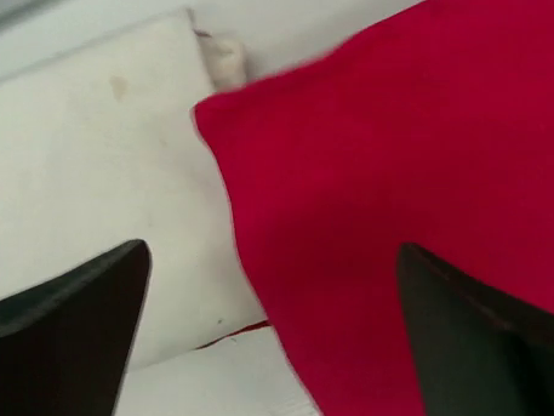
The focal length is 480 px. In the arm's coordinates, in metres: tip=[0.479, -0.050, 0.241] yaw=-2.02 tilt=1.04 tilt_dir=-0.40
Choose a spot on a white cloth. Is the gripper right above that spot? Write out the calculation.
White cloth: at (69, 159)
Where the gripper would land: (305, 261)
Error right in the image: about -0.149 m
Error up in the image: about 0.063 m
Image right, in the arm's axes = (cos(yaw), sin(yaw)) = (cos(-2.02), sin(-2.02)) = (-0.434, -0.901)
Image up, in the arm's axes = (-sin(yaw), cos(yaw)) = (0.901, -0.434)
Move = error right * image right + error up * image up = -0.149 * (-0.434, -0.901) + 0.063 * (0.901, -0.434) = (0.121, 0.107) m
Target = tip + move = (0.479, -0.050) + (0.121, 0.107) = (0.600, 0.057) m
Distance to move = sqrt(0.121^2 + 0.107^2) = 0.162 m
Lined up (within 0.02 m)? 0.162 >= 0.02, so no
